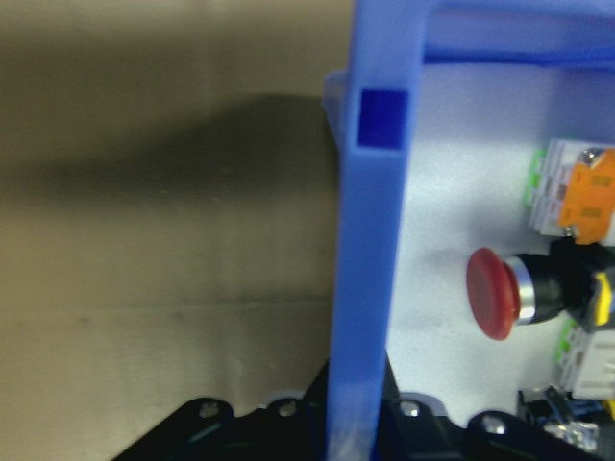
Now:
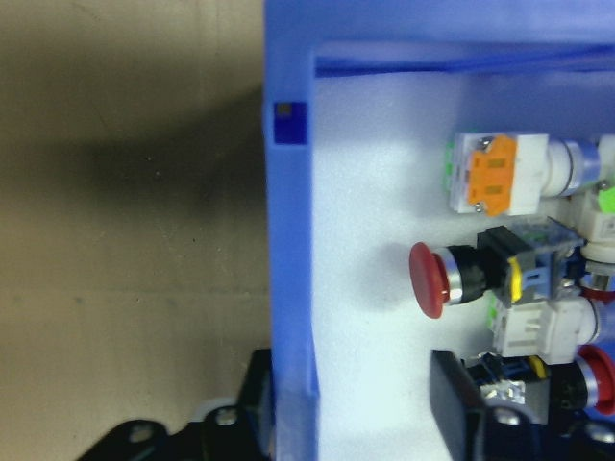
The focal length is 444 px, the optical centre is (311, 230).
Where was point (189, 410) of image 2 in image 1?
hidden
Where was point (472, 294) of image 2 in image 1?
moved
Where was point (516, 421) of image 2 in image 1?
on the gripper
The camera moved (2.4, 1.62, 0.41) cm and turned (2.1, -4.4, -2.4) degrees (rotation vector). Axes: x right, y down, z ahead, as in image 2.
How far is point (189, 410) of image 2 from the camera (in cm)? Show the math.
Same point in image 1: hidden, so can't triangulate
Estimated depth ≈ 30.5 cm
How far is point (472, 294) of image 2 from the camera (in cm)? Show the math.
Same point in image 1: it moved, so can't triangulate
Estimated depth ≈ 20.9 cm
